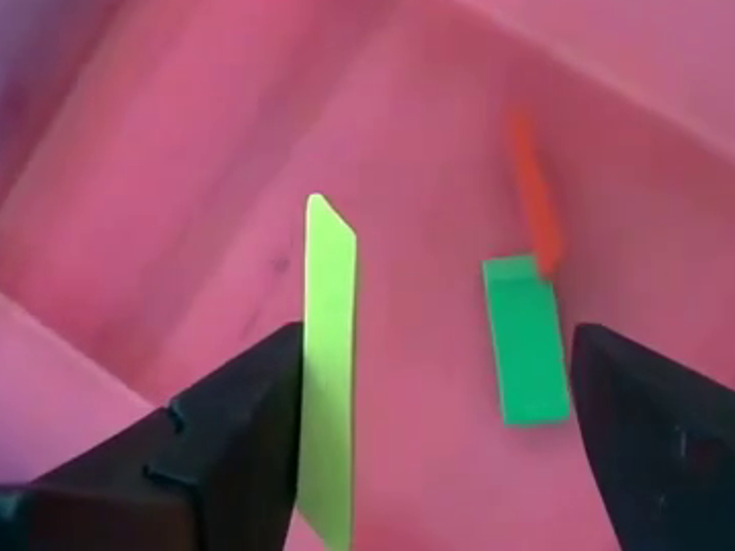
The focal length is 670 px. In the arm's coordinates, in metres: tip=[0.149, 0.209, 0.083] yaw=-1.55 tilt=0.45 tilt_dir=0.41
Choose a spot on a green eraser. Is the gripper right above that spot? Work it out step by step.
Green eraser: pixel (523, 326)
Where the gripper would land: (484, 325)
Offset right in the picture ≈ 0.012 m
Offset up in the picture ≈ 0.000 m
Picture right, in the arm's axes = (cos(yaw), sin(yaw)) = (cos(-1.55), sin(-1.55)) = (0.021, -1.000)
Picture up, in the arm's axes = (-sin(yaw), cos(yaw)) = (1.000, 0.021)
Move = offset right · picture right + offset up · picture up = 0.012 · (0.021, -1.000) + 0.000 · (1.000, 0.021) = (0.000, -0.012) m
New position = tip + move = (0.149, 0.209) + (0.000, -0.012) = (0.149, 0.197) m
Length of the move = √(0.000² + (-0.012)²) = 0.012 m
Lined up (within 0.02 m)? 0.012 < 0.02, so yes
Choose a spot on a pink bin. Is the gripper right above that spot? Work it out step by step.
Pink bin: pixel (187, 44)
Where the gripper would land: (484, 325)
Offset right in the picture ≈ -0.099 m
Offset up in the picture ≈ 0.094 m
Picture right, in the arm's axes = (cos(yaw), sin(yaw)) = (cos(-1.55), sin(-1.55)) = (0.021, -1.000)
Picture up, in the arm's axes = (-sin(yaw), cos(yaw)) = (1.000, 0.021)
Move = offset right · picture right + offset up · picture up = -0.099 · (0.021, -1.000) + 0.094 · (1.000, 0.021) = (0.092, 0.101) m
New position = tip + move = (0.149, 0.209) + (0.092, 0.101) = (0.241, 0.310) m
Length of the move = √(0.092² + 0.101²) = 0.137 m
Lined up (within 0.02 m)? 0.137 ≥ 0.02, so no
